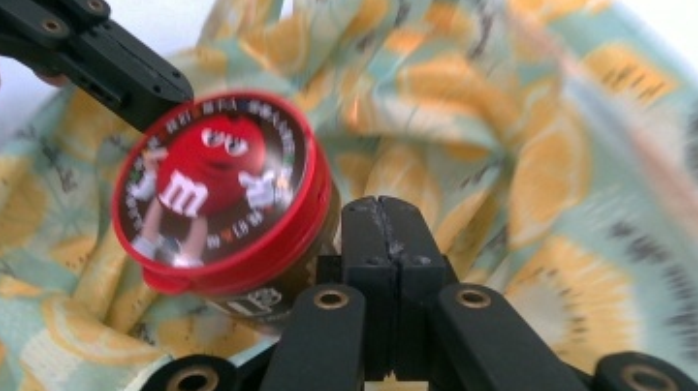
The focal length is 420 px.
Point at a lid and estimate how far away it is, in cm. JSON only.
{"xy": [223, 196], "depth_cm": 11.2}
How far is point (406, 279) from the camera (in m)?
0.078
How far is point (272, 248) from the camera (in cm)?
10.7
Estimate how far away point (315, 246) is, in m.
0.108
